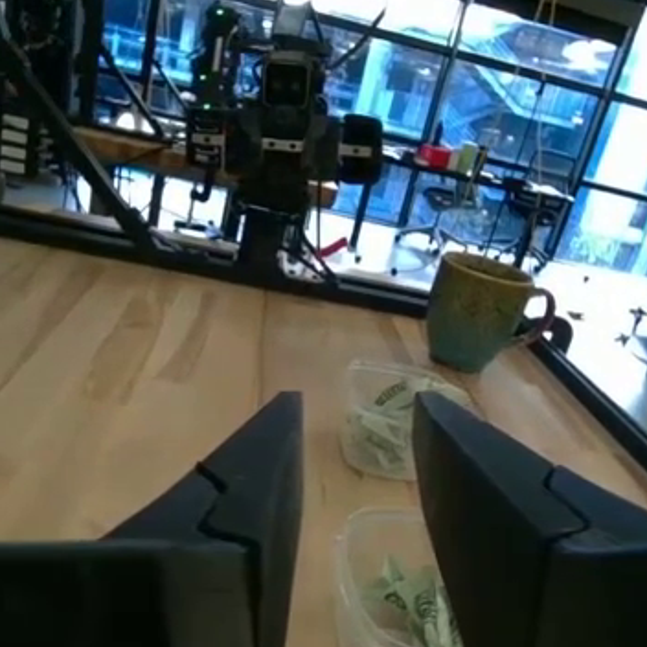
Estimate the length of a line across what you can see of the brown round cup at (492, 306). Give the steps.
Physical size ≈ 12.8 cm
Opposite edges: (476, 371), (504, 263)
Size in the image = √((504 - 476)² + (371 - 263)²) = 112 px
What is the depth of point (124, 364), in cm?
49.9
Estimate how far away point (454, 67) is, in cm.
433.1
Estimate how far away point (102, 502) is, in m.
0.342
